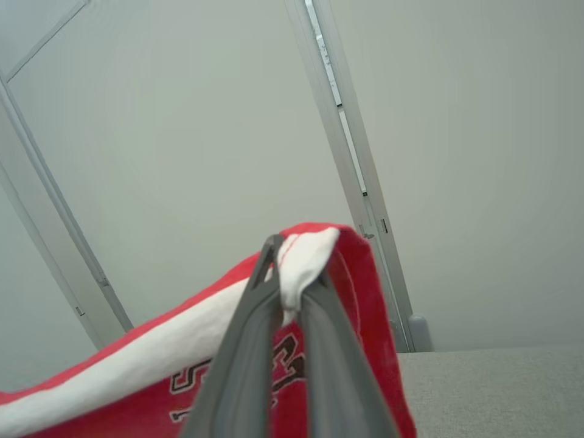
Input: camera to the garment seen at (146, 370) distance pls
Output: 11.4 cm
Input: How far does the spot at pixel (33, 307) lie from the point of view of this shot?
Output: 90.4 cm
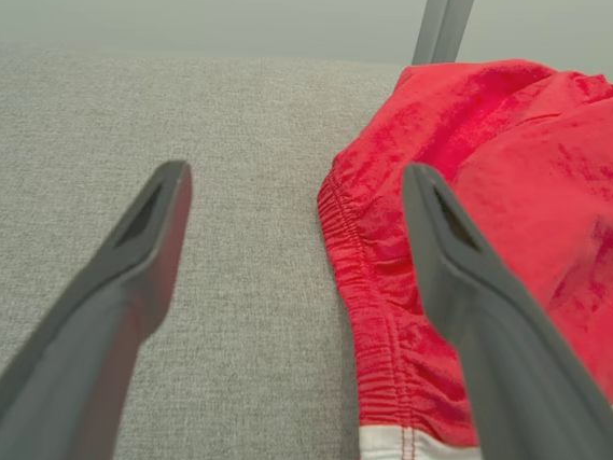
Input: camera to the spot at pixel (52, 21) distance pls
Output: 68.8 cm
Input: How far does the spot at pixel (375, 186) lie from the point of view of this shot?
Output: 26.3 cm
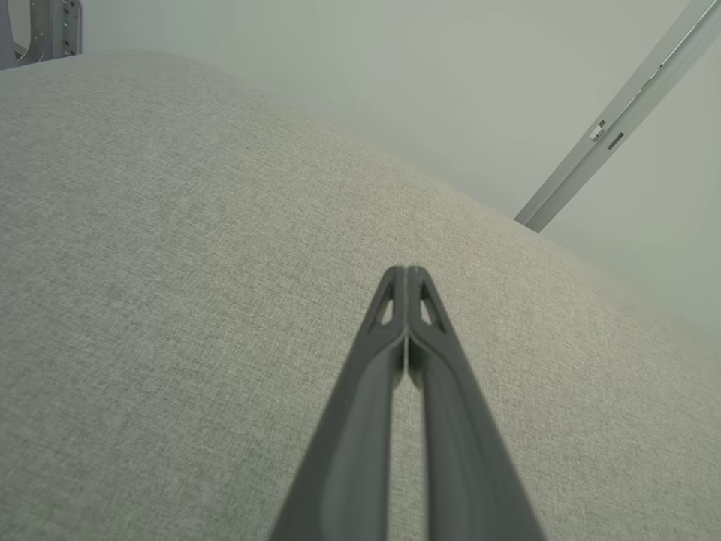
Input: camera to the spot at pixel (499, 26) distance pls
Output: 56.7 cm
Input: How far does the spot at pixel (433, 338) lie from the point of view of this shot?
Output: 7.8 cm
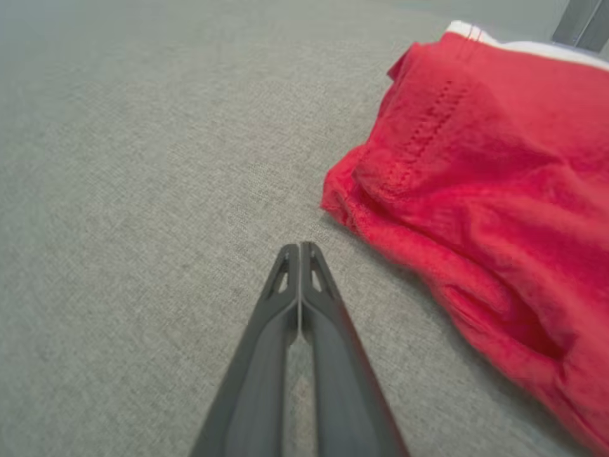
Input: camera to the garment seen at (517, 191) distance pls
Output: 10.5 cm
Input: How far does the spot at pixel (360, 95) lie from the point of view of this shot?
Output: 20.3 cm
